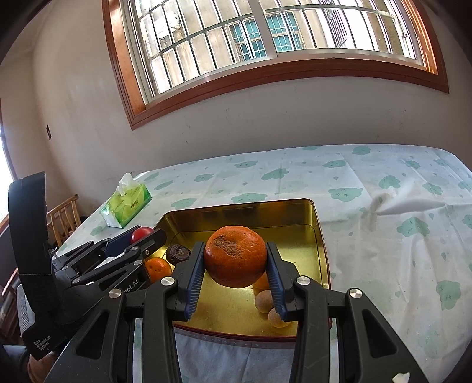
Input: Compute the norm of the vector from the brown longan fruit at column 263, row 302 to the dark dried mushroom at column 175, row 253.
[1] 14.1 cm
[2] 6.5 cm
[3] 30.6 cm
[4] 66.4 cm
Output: [1]
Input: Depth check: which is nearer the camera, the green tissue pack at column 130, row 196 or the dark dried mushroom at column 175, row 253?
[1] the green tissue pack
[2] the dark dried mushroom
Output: [2]
